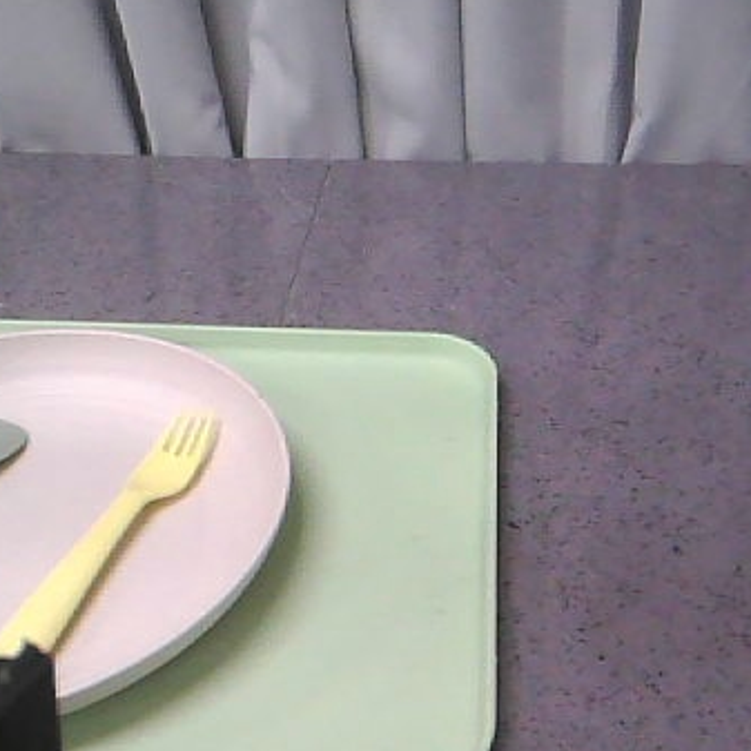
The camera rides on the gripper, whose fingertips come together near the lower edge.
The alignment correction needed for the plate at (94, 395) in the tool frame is 0.140 meters to the left and 0.092 meters down.
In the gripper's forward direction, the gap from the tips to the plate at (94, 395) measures 0.378 meters.
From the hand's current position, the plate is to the left.
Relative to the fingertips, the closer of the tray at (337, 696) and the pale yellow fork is the tray.
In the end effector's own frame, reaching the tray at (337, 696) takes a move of 0.022 meters to the left, 0.149 meters down and 0.224 meters forward.
